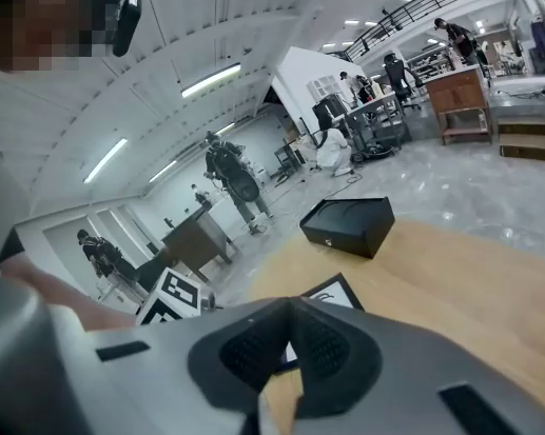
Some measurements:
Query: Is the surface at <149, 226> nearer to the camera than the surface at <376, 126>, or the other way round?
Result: the surface at <376, 126>
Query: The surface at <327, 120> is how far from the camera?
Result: 2.09 meters
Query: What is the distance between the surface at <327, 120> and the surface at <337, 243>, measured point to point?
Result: 2.37 meters
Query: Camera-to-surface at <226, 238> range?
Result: 2.45 meters
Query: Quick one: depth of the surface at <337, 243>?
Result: 0.40 meters
